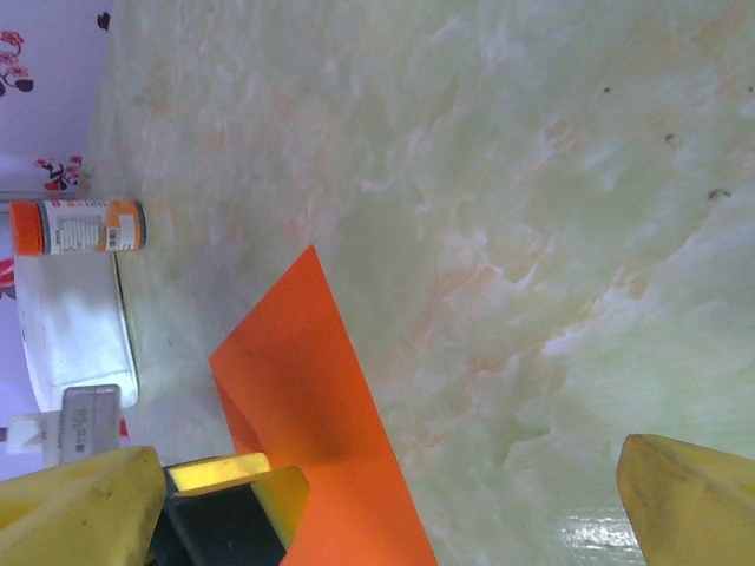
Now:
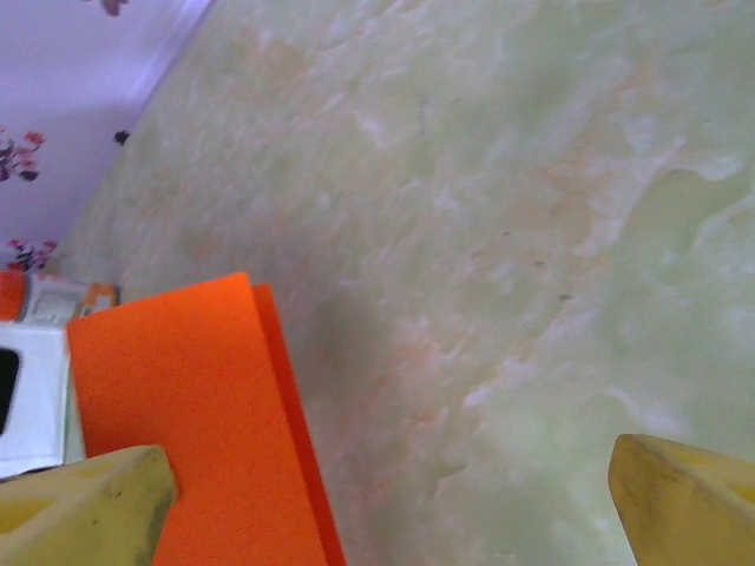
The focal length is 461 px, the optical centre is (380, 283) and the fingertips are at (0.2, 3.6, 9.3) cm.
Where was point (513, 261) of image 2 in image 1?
[621, 136]
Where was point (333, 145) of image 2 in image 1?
out of view
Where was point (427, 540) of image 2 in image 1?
[500, 509]
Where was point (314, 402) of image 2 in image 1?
[353, 335]
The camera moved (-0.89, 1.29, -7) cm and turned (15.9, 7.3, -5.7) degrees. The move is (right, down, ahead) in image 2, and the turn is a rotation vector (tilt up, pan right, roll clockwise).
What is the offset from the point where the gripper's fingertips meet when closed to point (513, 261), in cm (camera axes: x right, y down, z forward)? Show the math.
Match in image 1: (621, 136)
Lens distortion: small
Without the rotation = (621, 136) rotated by (-15.9, -7.3, 5.7) degrees = (549, 292)
Parallax in x = 549 − 513 = 36 px
Pixels from centre = 549 − 380 = 169 px
Depth = (focal length × move right − pixels from centre × move ahead) ÷ parallax = (461 × (-0.89) − 169 × (-7)) ÷ 36 = (-410.29 − (-1183)) ÷ 36 = 772.71 ÷ 36 = 21.5 cm
Right of the camera = (x − centre x) × depth ÷ focal length = (513 − 380) × 21.5 ÷ 461 = 6.2 cm
Down from the camera = (y − centre y) × depth ÷ focal length = (261 − 283) × 21.5 ÷ 461 = -1.0 cm
From the fingertips = (right, down, depth) − fingertips = (6.2, -1.0, 21.5) − (0.2, 3.6, 9.3) = (6.0, -4.6, 12.2) cm
Would the fingertips close on that exact spot? no
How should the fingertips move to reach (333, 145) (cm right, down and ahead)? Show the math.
Match in image 1: out of view, so can't triangulate
Depth ≈ 30.9 cm
Right of the camera = (x − centre x) × depth ÷ focal length = (333 − 380) × 30.9 ÷ 461 = -3.2 cm
Down from the camera = (y − centre y) × depth ÷ focal length = (145 − 283) × 30.9 ÷ 461 = -9.2 cm
From the fingertips = (right, down, depth) − fingertips = (-3.2, -9.2, 30.9) − (0.2, 3.6, 9.3) = (-3.4, -12.8, 21.6) cm
Would the fingertips close on that exact spot? no
